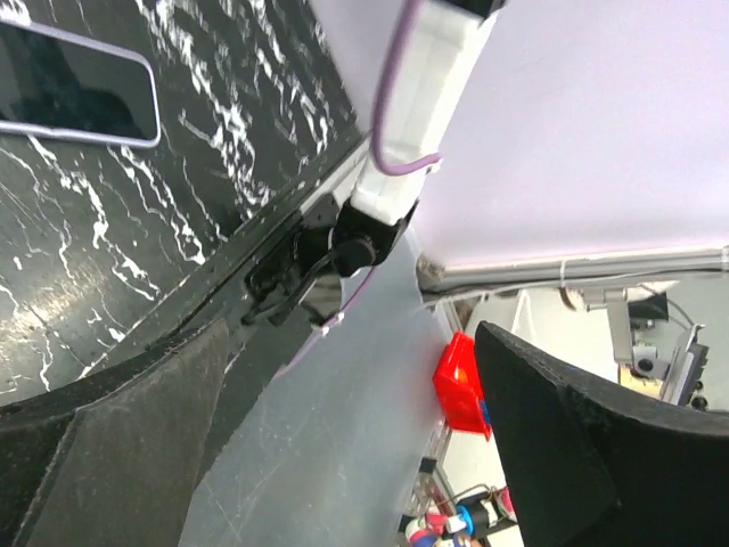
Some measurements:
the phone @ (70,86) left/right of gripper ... left
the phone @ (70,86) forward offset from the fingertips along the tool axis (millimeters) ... 240
